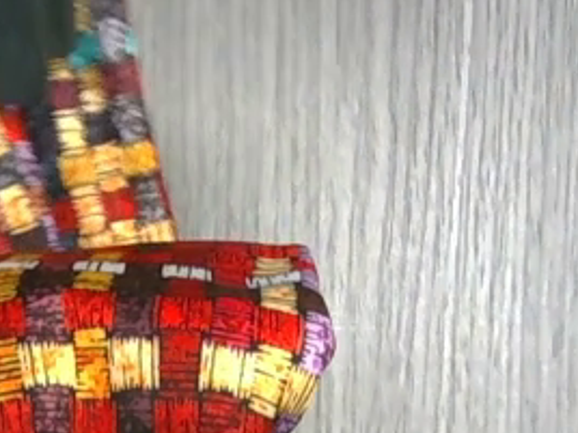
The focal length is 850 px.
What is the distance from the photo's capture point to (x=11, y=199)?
6.29 inches

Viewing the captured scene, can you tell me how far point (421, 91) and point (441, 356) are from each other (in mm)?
52

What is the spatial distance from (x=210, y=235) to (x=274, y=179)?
0.055ft

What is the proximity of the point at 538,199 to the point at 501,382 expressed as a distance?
0.04m

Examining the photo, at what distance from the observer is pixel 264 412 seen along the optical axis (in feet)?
0.34

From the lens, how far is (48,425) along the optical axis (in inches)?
3.91

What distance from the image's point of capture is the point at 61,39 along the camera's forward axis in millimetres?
147

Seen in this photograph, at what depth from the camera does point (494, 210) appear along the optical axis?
0.575ft

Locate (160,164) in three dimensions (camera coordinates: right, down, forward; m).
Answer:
(-0.026, -0.010, 0.168)

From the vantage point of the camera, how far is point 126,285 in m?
0.11

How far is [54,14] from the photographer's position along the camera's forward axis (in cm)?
14.3

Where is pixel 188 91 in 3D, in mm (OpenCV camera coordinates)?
(-20, -24, 170)

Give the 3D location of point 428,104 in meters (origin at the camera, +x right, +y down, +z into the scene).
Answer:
(0.026, -0.021, 0.176)

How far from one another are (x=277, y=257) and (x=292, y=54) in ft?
0.22

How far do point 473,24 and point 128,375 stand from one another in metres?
0.11

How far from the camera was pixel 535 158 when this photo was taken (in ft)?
0.58

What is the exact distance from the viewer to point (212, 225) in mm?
168
